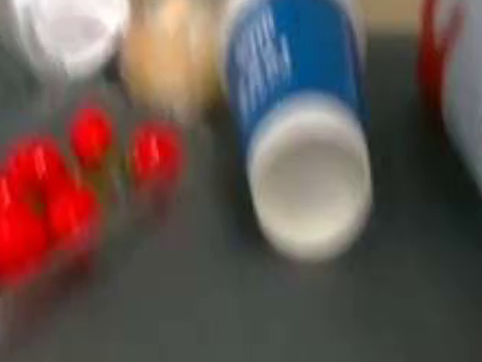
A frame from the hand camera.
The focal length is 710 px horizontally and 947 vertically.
Please work out how wide the white lid at column 307, row 156 is. Reply in plain English. 5.6 centimetres wide.
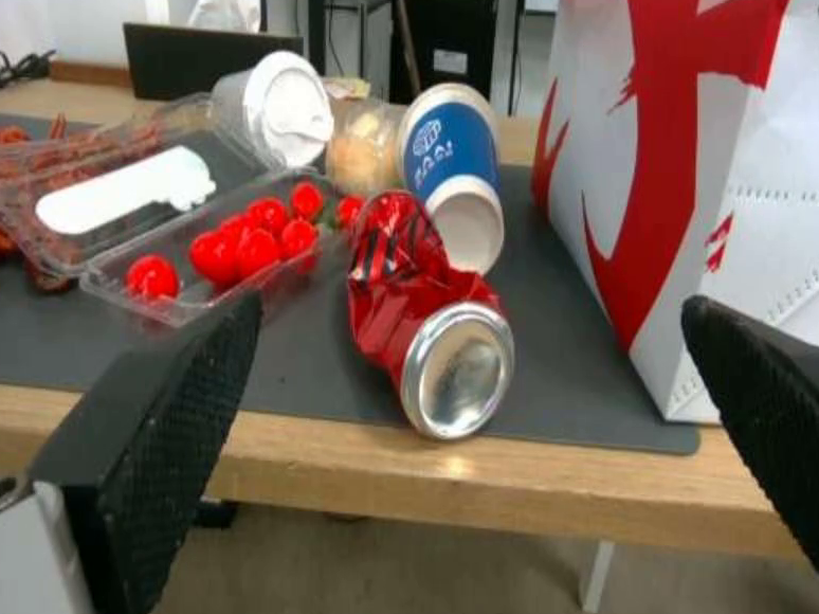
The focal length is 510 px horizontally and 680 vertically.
Please work out how wide the crushed red can at column 430, row 323 is. Reply in plain English. 7.1 centimetres wide.
